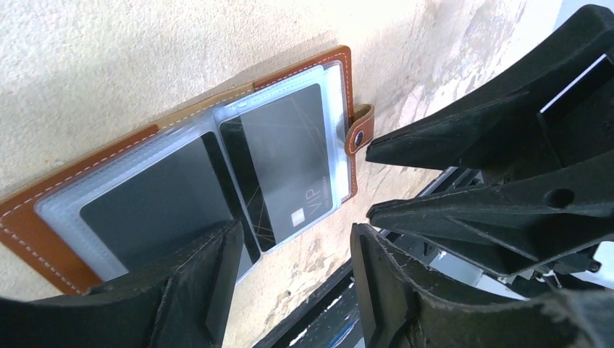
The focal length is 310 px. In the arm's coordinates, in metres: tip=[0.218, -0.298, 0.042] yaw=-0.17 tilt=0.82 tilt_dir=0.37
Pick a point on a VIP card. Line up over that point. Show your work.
VIP card: at (286, 159)
Where the gripper would land: (266, 208)
Offset right in the picture: about 0.013 m
Offset up in the picture: about 0.024 m
Picture right, in the arm's axes = (cos(yaw), sin(yaw)) = (cos(-0.17), sin(-0.17)) = (0.986, -0.169)
Picture up, in the arm's axes = (-sin(yaw), cos(yaw)) = (0.169, 0.986)
Move = offset right * picture right + offset up * picture up = 0.013 * (0.986, -0.169) + 0.024 * (0.169, 0.986) = (0.017, 0.021) m
New position = tip + move = (0.218, -0.298) + (0.017, 0.021) = (0.235, -0.277) m
Distance to move = sqrt(0.017^2 + 0.021^2) = 0.027 m
Lined up before moving (within 0.02 m)? 0.027 >= 0.02, so no
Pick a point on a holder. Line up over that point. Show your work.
Holder: at (43, 217)
Where the gripper would land: (266, 208)
Offset right in the picture: about -0.085 m
Offset up in the picture: about 0.029 m, after correcting for the viewing angle (in raw pixels, the point is below the landing spot)
Picture right, in the arm's axes = (cos(yaw), sin(yaw)) = (cos(-0.17), sin(-0.17)) = (0.986, -0.169)
Picture up, in the arm's axes = (-sin(yaw), cos(yaw)) = (0.169, 0.986)
Move = offset right * picture right + offset up * picture up = -0.085 * (0.986, -0.169) + 0.029 * (0.169, 0.986) = (-0.079, 0.043) m
New position = tip + move = (0.218, -0.298) + (-0.079, 0.043) = (0.139, -0.255) m
Distance to move = sqrt((-0.079)^2 + 0.043^2) = 0.090 m
Lined up before moving (within 0.02 m)? 0.090 >= 0.02, so no
